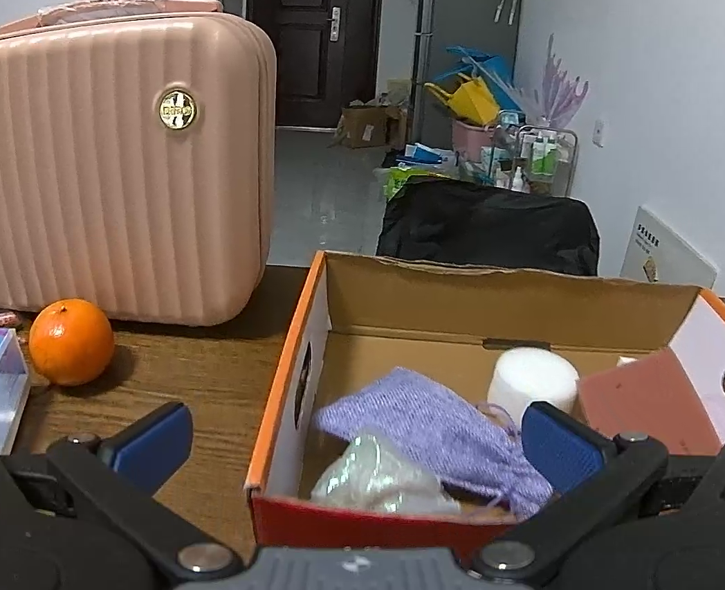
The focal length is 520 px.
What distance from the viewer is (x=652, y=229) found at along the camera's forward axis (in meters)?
1.270

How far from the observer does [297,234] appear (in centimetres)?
256.4

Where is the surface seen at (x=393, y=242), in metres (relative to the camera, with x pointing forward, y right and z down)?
(1.141, 0.070, -0.115)

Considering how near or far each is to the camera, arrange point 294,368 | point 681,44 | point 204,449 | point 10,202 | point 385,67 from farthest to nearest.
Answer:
point 385,67, point 681,44, point 10,202, point 204,449, point 294,368

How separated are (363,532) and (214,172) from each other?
0.791 ft

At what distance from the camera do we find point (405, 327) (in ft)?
1.339

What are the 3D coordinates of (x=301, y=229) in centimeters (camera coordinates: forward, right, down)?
(261.3, -30.8, -33.2)

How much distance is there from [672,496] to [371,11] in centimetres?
471.0

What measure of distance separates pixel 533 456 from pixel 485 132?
2421mm

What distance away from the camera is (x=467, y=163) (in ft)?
8.336

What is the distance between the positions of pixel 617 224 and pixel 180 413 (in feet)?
5.404

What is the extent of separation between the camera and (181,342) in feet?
1.272

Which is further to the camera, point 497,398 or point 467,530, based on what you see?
point 497,398

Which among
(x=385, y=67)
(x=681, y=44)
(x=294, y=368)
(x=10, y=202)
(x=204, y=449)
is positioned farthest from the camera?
(x=385, y=67)

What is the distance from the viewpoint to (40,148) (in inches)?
12.11

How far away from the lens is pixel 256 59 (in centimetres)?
32.0

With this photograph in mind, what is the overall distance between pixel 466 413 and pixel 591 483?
20.1 centimetres

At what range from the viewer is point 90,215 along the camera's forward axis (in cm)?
33.5

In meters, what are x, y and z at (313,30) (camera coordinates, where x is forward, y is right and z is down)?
(4.139, -0.435, -2.332)

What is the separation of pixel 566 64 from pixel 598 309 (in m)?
1.939

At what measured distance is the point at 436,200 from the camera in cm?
116.4

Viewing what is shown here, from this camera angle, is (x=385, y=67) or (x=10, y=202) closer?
(x=10, y=202)
